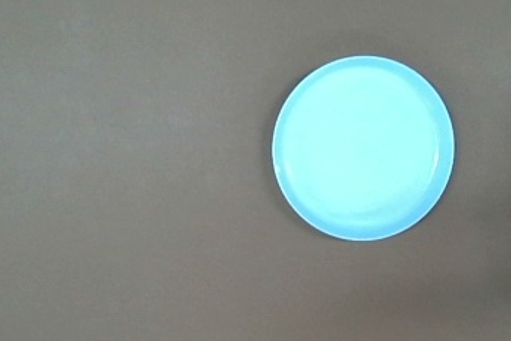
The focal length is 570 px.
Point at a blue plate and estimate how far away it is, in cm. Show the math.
Pixel: (364, 135)
Edges: (363, 56), (363, 239)
Size in pixels = 239 − 56 = 183 px
Physical size ≈ 18.5 cm
Depth = focal length × physical size / size in pixels = 570 × 18.5 / 183 = 57.6 cm
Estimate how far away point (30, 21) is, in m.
0.567
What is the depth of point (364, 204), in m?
0.606
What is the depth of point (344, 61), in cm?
56.6
